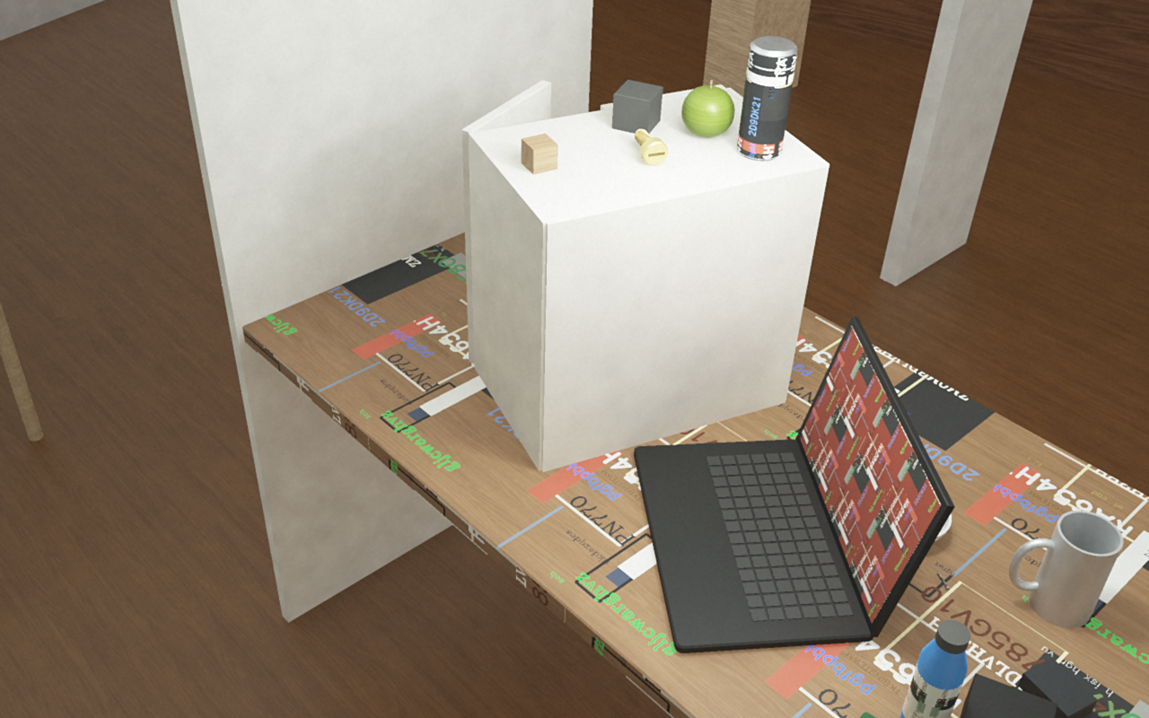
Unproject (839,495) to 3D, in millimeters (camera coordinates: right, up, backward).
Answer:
(309, -159, -1353)

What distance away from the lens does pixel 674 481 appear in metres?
1.422

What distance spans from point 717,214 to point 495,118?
0.310 metres

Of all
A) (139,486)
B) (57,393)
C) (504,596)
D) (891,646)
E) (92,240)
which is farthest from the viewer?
(92,240)

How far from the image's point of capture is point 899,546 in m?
1.207

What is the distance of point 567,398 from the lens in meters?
1.390

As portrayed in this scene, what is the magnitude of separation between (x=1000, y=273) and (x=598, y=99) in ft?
4.696

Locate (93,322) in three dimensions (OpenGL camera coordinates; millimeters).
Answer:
(-1132, 86, -2739)

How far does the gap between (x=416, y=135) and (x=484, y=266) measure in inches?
14.35

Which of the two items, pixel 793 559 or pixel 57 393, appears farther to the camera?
pixel 57 393

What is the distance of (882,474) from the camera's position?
1.261m

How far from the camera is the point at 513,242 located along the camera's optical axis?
1332 millimetres

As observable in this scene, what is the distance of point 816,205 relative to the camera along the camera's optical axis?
1.381 m

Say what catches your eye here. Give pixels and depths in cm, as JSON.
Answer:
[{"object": "block", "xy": [1058, 689], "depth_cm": 118.2}, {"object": "bolt", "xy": [651, 148], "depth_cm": 132.4}]

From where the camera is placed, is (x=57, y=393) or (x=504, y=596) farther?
(x=57, y=393)

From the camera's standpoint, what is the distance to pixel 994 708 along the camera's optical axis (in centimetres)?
112.6

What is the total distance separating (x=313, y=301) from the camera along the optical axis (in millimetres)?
1724

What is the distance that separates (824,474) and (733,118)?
1.442 ft
